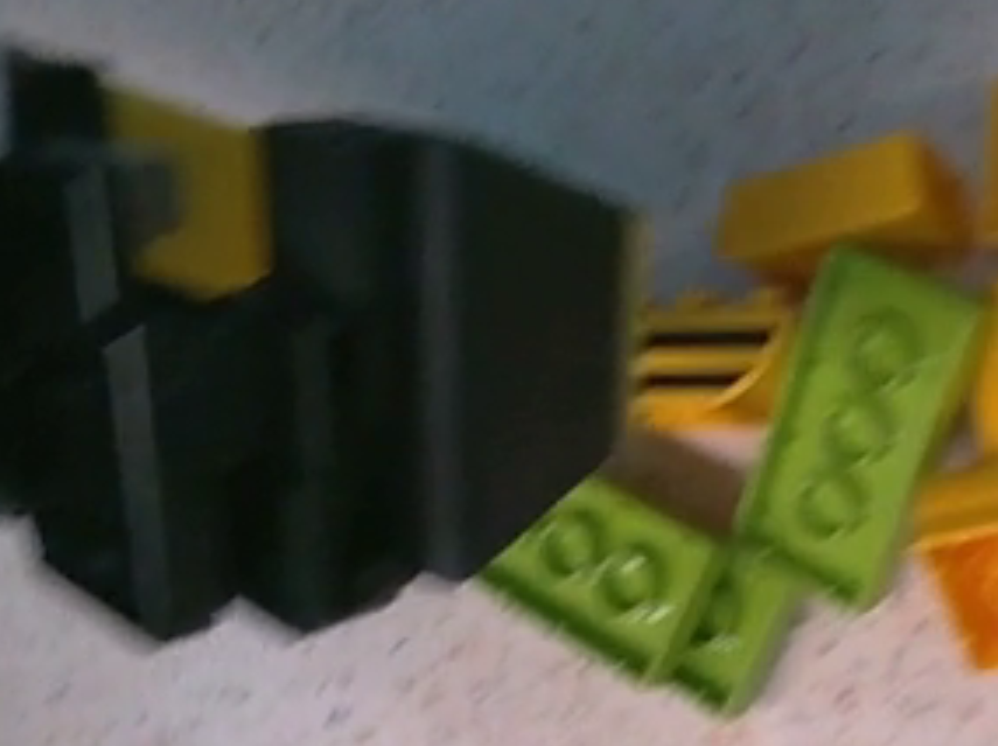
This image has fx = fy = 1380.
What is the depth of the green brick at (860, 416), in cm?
27.3
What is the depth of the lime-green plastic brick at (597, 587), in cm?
28.3
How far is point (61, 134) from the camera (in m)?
0.169
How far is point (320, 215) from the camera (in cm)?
16.5
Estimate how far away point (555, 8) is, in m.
0.322
